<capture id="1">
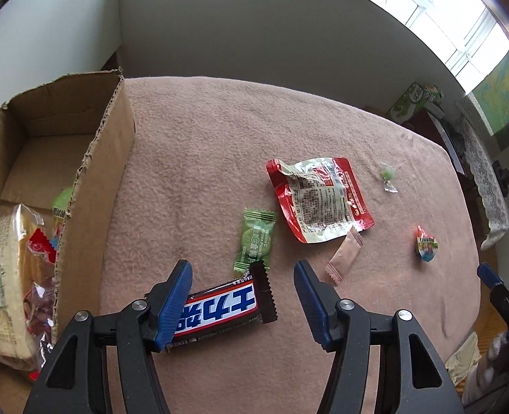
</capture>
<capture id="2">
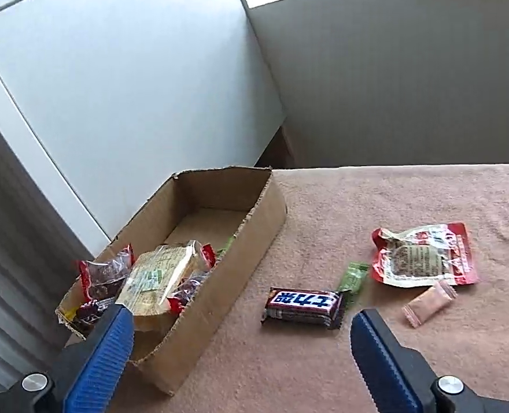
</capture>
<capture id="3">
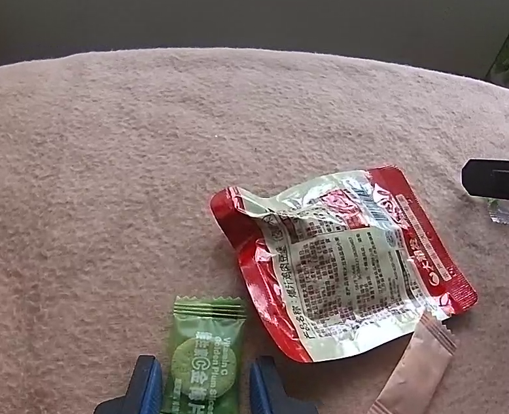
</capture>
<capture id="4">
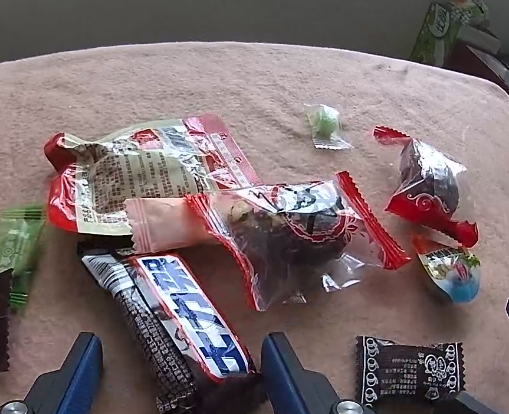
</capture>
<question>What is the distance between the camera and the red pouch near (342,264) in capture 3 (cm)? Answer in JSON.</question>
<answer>{"estimate_cm": 14}</answer>
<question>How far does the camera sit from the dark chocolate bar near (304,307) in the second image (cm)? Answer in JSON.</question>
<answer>{"estimate_cm": 30}</answer>
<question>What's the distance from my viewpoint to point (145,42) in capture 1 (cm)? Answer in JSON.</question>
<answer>{"estimate_cm": 43}</answer>
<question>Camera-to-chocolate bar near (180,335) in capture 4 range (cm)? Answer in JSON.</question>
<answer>{"estimate_cm": 10}</answer>
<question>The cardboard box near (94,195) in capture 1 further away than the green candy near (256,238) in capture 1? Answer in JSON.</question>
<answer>{"estimate": false}</answer>
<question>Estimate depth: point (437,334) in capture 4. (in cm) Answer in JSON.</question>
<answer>{"estimate_cm": 15}</answer>
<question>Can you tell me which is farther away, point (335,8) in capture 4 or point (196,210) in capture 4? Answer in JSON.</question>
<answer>{"estimate": "point (335,8) in capture 4"}</answer>
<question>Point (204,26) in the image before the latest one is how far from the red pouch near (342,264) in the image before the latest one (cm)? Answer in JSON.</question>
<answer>{"estimate_cm": 63}</answer>
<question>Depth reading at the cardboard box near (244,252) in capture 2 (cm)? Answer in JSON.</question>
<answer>{"estimate_cm": 35}</answer>
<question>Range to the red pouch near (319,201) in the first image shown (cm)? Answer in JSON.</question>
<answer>{"estimate_cm": 16}</answer>
